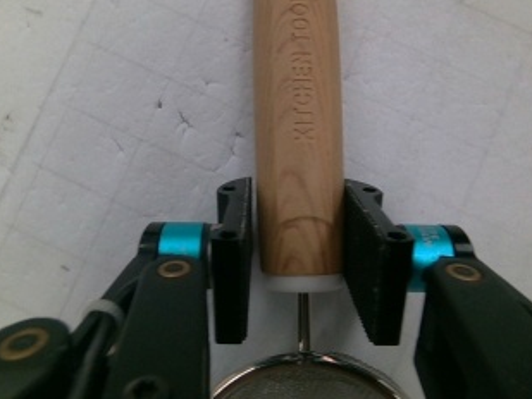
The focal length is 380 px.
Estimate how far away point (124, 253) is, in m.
0.11
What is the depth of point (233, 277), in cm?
7.2
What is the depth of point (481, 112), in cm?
11.2
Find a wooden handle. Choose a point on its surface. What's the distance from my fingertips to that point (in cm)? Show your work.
Where the fingertips would meet: at (292, 217), depth: about 11.4 cm
Wooden handle: at (298, 153), depth: about 8.5 cm
Ahead = object depth - fingertip depth = 8.5 - 11.4 = -2.9 cm
Right of the fingertips: about -0.1 cm
Down from the fingertips: about -1.6 cm
Total distance = sqrt(ahead^2 + right^2 + down^2) = sqrt((-2.9)^2 + (-0.1)^2 + (-1.6)^2) = 3.3 cm
